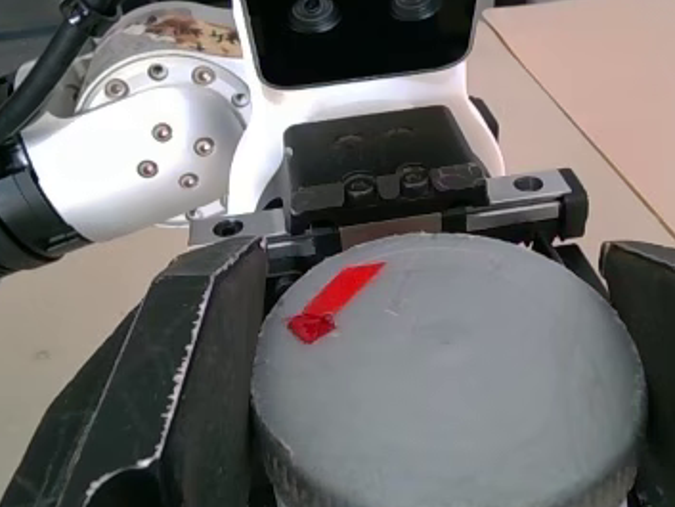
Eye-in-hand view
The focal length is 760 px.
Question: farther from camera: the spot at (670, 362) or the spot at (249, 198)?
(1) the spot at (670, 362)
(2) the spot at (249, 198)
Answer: (2)

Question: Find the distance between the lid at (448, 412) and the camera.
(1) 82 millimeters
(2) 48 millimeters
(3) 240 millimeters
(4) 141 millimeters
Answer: (1)

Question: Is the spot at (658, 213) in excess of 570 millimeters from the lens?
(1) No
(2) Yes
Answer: (1)

